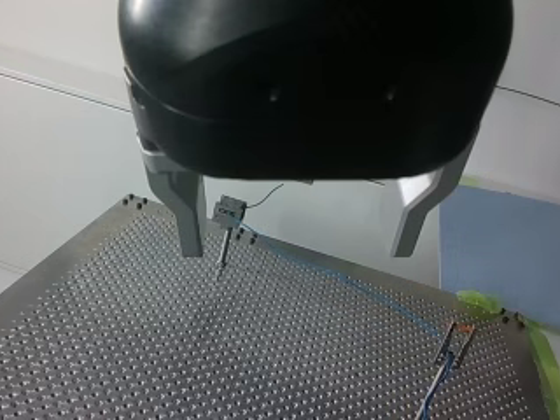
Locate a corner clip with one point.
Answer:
(455, 340)

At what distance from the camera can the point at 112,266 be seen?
861 millimetres

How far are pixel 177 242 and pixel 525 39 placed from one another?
3.691 ft

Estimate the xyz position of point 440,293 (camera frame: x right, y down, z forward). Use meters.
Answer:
(0.312, 0.163, 1.053)

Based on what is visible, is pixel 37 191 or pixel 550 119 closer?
pixel 550 119

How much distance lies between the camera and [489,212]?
54.45 inches

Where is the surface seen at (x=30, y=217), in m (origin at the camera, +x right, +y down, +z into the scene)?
(-0.840, 0.026, 1.759)

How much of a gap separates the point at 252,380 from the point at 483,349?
1.419ft

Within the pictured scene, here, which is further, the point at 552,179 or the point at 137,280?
the point at 552,179

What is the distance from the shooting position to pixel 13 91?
159.7 cm

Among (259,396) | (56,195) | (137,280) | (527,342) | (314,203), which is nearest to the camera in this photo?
(259,396)

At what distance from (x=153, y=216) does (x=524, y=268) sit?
82.5 cm

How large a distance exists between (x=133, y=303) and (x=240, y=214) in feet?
0.74

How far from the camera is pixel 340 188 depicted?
150.2cm

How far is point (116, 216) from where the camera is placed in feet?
3.34

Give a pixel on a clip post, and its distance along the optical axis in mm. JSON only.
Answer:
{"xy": [226, 217], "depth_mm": 869}

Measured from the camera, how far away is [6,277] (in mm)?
1846

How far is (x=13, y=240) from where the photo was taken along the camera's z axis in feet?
5.94

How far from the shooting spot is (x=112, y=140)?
1.59 meters
